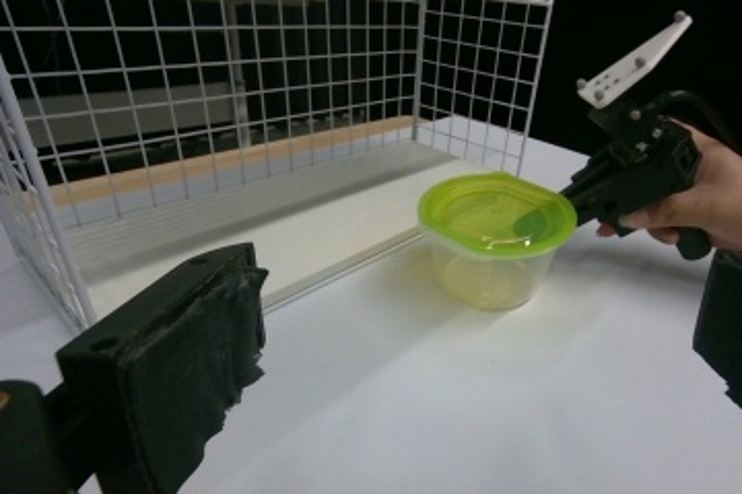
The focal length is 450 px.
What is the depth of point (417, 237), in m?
0.380
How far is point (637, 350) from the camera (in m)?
0.289
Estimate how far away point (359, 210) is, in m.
0.385
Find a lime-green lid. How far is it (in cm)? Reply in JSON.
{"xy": [489, 210], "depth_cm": 33.4}
